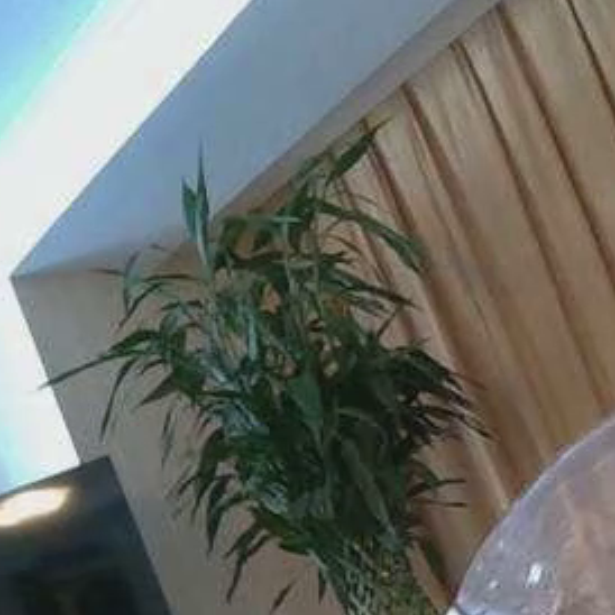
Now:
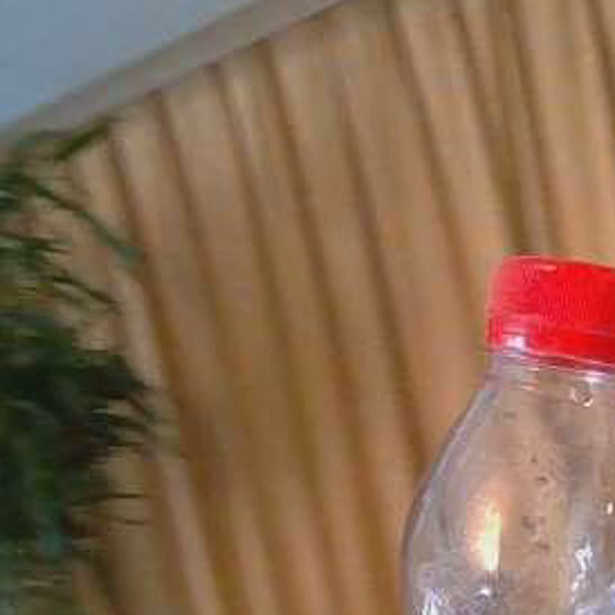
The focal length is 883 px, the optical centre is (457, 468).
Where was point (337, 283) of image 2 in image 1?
[613, 233]
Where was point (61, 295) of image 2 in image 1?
[357, 302]
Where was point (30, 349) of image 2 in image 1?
[340, 358]
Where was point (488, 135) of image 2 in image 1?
out of view
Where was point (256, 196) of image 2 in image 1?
[516, 163]
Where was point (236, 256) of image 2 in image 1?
[506, 228]
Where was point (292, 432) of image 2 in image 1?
[590, 392]
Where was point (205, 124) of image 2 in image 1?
[454, 104]
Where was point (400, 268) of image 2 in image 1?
out of view
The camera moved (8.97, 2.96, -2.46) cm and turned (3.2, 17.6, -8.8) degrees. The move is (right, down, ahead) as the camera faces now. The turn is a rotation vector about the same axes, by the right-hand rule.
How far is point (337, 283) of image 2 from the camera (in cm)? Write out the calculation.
Same point in image 1: (613, 233)
Lens distortion: small
Corrected for the turn = (613, 233) rotated by (-3.2, -17.6, 8.8) degrees = (370, 293)
Disparity in x = 370 - 337 = 33 px
Pixels from centre = 370 - 457 = -87 px
Depth = (focal length * move right - pixels from centre * move ahead) / disparity = (883 * 8.97 - (-87) * (-2.46)) / 33 = (7920.51 - 214.02) / 33 = 7706.49 / 33 = 233.5 cm
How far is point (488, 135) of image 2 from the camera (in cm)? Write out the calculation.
Same point in image 1: out of view, so can't triangulate
Depth by eye: about 216.5 cm
